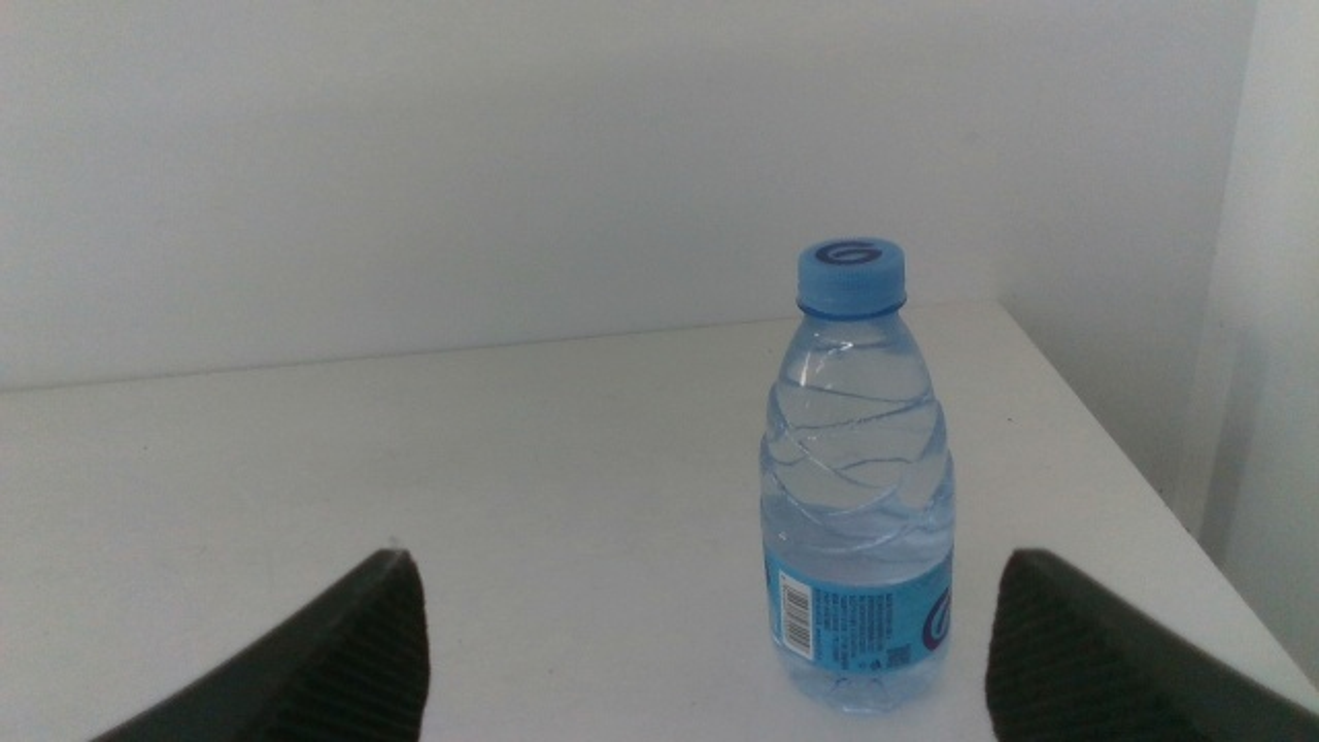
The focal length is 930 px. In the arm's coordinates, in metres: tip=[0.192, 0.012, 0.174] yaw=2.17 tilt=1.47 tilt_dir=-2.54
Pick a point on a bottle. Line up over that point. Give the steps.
Bottle: at (860, 485)
Spot straight below the gripper: below the picture
Offset right in the picture ≈ 0.048 m
Offset up in the picture ≈ 0.144 m
Picture right, in the arm's axes = (cos(yaw), sin(yaw)) = (cos(2.17), sin(2.17)) = (-0.564, 0.826)
Picture up, in the arm's axes = (-sin(yaw), cos(yaw)) = (-0.826, -0.564)
Move = offset right · picture right + offset up · picture up = 0.048 · (-0.564, 0.826) + 0.144 · (-0.826, -0.564) = (-0.146, -0.042) m
Target = tip + move = (0.192, 0.012) + (-0.146, -0.042) = (0.046, -0.030) m
Distance to move = √((-0.146)² + (-0.042)²) = 0.152 m
Lined up before moving (within 0.02 m)? 0.152 ≥ 0.02, so no
